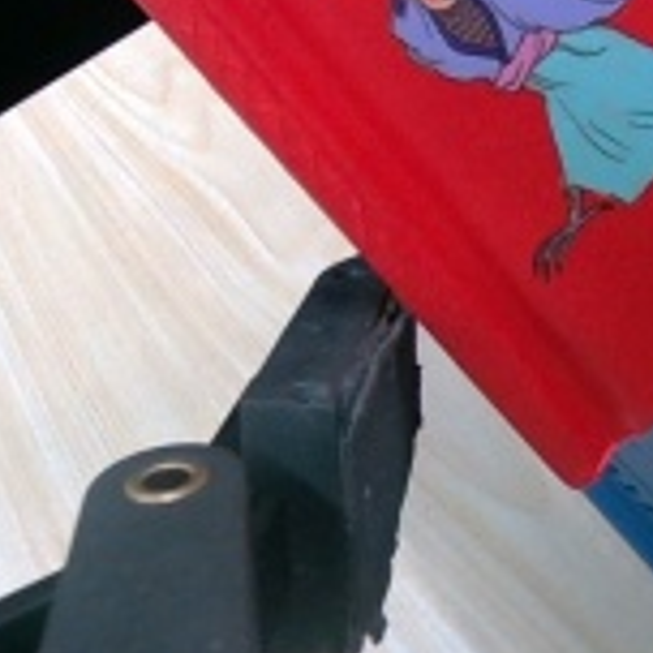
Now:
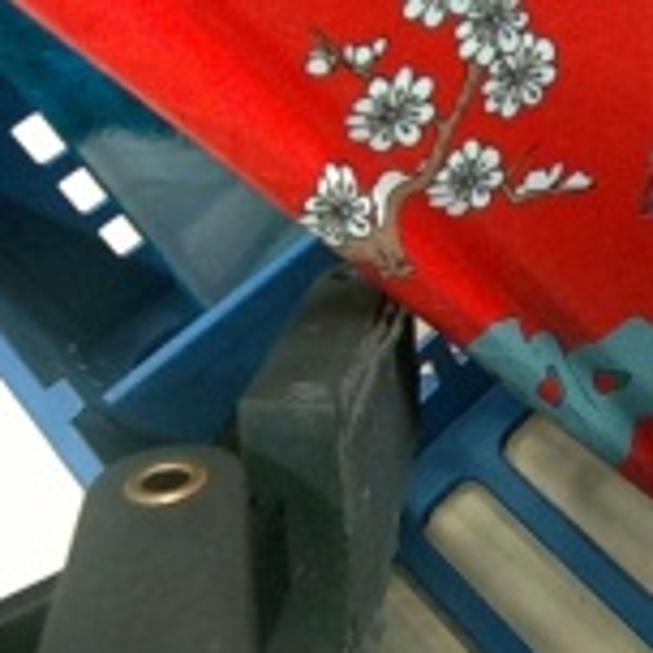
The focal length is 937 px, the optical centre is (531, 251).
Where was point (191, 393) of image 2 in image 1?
hidden
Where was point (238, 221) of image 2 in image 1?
hidden
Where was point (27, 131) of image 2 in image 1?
hidden
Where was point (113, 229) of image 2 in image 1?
hidden
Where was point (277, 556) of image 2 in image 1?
on the gripper
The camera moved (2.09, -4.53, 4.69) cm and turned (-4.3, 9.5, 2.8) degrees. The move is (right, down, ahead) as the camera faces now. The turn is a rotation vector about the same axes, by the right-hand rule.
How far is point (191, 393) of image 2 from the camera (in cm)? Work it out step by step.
Same point in image 1: hidden, so can't triangulate
Depth by eye ≈ 13.7 cm
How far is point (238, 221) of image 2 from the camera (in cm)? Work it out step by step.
Same point in image 1: hidden, so can't triangulate
Depth by eye ≈ 19.9 cm
